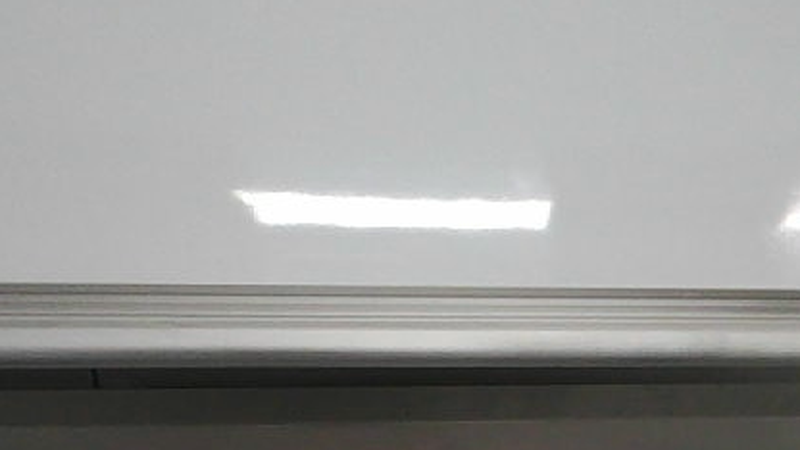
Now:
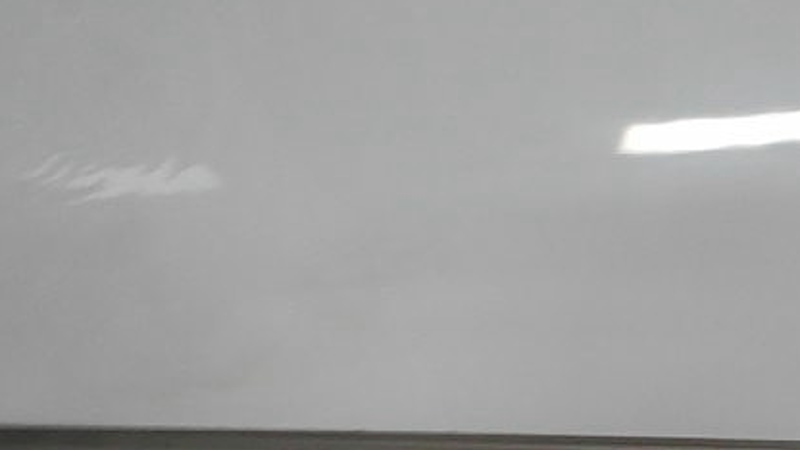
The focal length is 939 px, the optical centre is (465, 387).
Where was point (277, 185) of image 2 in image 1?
out of view
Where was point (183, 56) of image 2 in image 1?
out of view
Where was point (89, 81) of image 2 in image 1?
out of view
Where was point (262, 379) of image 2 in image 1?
out of view
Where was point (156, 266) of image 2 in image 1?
out of view
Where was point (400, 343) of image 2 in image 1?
out of view
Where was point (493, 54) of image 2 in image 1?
out of view
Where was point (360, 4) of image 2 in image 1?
out of view
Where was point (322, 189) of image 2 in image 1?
out of view
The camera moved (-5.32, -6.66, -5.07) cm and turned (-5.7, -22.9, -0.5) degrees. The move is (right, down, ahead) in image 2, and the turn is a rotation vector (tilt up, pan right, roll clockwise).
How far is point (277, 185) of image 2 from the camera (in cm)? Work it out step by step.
In image 1: out of view, so can't triangulate
Depth by eye ≈ 32.1 cm
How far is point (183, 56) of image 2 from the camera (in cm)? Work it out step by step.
In image 1: out of view, so can't triangulate
Depth by eye ≈ 32.1 cm
